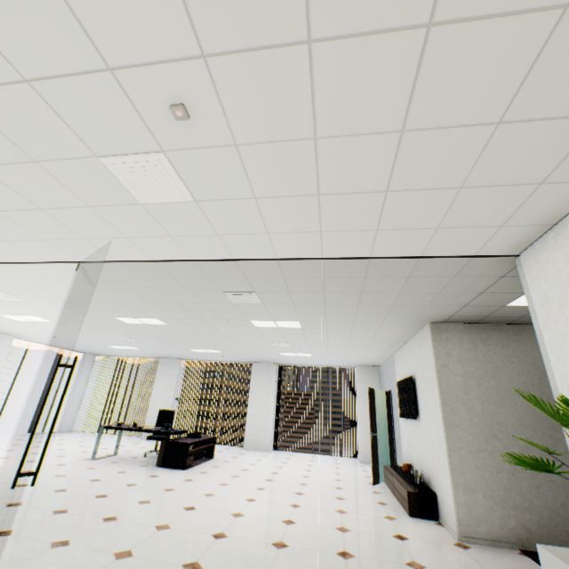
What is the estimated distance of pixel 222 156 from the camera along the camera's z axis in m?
1.90

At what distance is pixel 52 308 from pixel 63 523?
12.6 feet

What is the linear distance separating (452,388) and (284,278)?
10.8 feet

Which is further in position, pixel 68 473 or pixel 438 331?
pixel 68 473

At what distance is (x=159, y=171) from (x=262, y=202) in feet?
2.56

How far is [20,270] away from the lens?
399 cm

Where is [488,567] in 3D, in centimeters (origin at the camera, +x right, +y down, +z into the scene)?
(227, 315, 316)

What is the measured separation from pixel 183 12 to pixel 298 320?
182 inches

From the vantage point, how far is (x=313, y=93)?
4.85 feet

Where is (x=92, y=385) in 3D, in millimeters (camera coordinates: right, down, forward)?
(-8235, 4317, 12172)

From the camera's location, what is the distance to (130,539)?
10.6 feet

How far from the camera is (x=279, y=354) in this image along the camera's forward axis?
9086 mm

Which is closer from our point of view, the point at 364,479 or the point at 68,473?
the point at 68,473

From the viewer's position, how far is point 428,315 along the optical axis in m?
4.61

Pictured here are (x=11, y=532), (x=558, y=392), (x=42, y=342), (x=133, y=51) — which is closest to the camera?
(x=133, y=51)

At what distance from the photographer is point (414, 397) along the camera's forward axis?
229 inches

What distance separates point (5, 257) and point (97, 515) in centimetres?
359

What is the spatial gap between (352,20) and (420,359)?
5.48 meters

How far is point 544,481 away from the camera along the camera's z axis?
3.90 m

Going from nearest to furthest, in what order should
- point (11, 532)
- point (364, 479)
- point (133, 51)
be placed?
1. point (133, 51)
2. point (11, 532)
3. point (364, 479)

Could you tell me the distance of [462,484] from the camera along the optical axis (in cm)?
402

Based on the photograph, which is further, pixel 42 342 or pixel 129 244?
pixel 42 342

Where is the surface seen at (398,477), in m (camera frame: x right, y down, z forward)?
(2.24, 3.80, 5.59)
